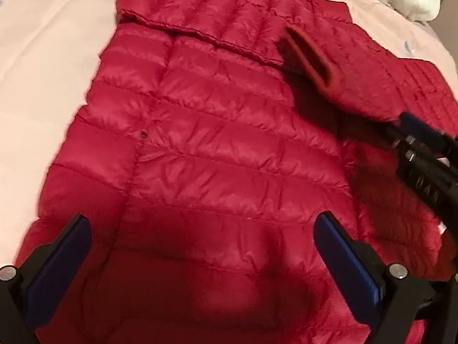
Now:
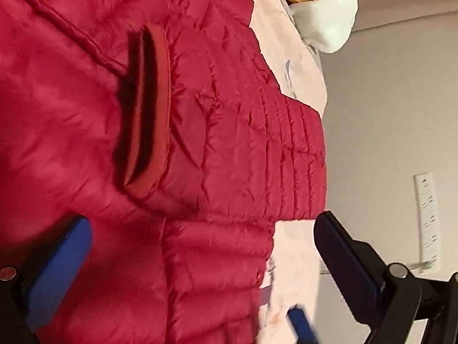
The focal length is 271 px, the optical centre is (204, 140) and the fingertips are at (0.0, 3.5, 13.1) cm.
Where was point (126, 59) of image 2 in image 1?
[279, 57]
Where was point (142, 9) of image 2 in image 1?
[274, 29]
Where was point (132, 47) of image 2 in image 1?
[279, 50]
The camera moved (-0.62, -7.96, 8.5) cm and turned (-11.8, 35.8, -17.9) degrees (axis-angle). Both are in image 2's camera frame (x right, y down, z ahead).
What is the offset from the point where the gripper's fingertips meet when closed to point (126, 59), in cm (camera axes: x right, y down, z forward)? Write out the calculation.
Match in image 1: (279, 57)
Lens distortion: small
Without the rotation = (279, 57) rotated by (11.8, -35.8, 17.9) degrees = (139, -7)
Parallax in y = -7 - 59 = -66 px
Pixels from centre = -7 - 140 = -147 px
Depth = (focal length * move down - pixels from centre * move ahead) / parallax = (271 * (-7.96) - (-147) * 8.5) / (-66) = (-2157.16 - (-1249.5)) / (-66) = -907.66 / (-66) = 13.8 cm
Right of the camera: about -4.2 cm
Down from the camera: about -4.4 cm
Offset = (right, down, depth) - fingertips = (-4.2, -4.4, 13.8) - (0.0, 3.5, 13.1) = (-4.2, -7.9, 0.7) cm
Between the fingers? no
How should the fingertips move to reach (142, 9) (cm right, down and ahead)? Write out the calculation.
Match in image 1: (274, 29)
Lens distortion: too large to triangulate
Depth by eye: about 15.2 cm
Right of the camera: about -3.9 cm
Down from the camera: about -8.2 cm
Offset = (right, down, depth) - fingertips = (-3.9, -8.2, 15.2) - (0.0, 3.5, 13.1) = (-3.9, -11.7, 2.1) cm
Between the fingers? no
